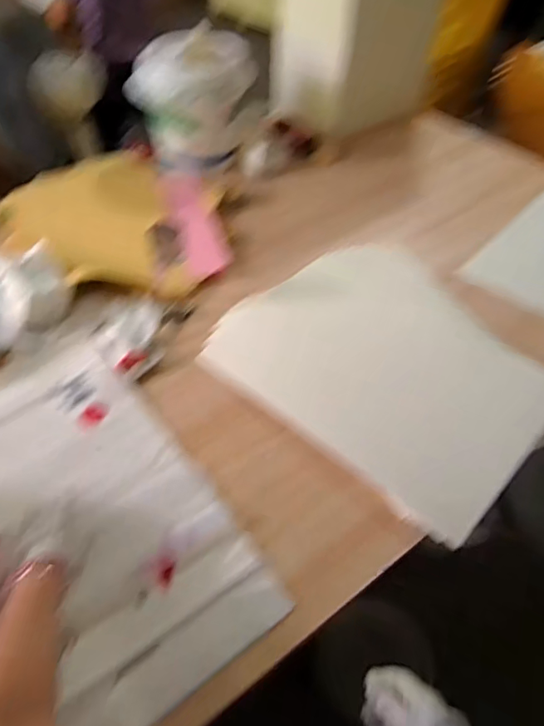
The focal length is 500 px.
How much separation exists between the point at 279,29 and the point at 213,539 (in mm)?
1359

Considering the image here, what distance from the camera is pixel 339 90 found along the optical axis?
4.278 ft

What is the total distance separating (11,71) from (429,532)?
131.6cm

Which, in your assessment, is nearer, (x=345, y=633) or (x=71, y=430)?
(x=71, y=430)

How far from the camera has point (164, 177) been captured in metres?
1.257

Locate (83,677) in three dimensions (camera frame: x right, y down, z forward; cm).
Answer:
(-22.3, 37.1, 56.3)

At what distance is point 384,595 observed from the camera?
1171 millimetres

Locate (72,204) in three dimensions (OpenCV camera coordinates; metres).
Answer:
(-0.454, -0.357, 1.101)

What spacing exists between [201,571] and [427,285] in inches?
28.28

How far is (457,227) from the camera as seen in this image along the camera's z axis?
116.3 centimetres

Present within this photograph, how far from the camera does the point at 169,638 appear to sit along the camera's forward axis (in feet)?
1.981

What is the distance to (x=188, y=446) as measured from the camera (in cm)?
77.0

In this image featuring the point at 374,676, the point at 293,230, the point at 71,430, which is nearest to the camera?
the point at 374,676

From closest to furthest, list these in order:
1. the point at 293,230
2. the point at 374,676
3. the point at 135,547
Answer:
the point at 374,676, the point at 135,547, the point at 293,230

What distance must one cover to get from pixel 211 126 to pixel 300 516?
924mm

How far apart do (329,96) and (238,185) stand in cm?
35.6

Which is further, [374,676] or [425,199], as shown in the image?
[425,199]

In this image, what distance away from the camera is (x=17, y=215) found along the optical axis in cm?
109.5

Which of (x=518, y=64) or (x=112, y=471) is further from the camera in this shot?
(x=518, y=64)

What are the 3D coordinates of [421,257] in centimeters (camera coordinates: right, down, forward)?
(31.7, -22.6, 109.3)

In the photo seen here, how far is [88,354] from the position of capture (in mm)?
869

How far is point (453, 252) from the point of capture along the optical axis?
1.098m

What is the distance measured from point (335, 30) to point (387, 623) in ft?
4.664
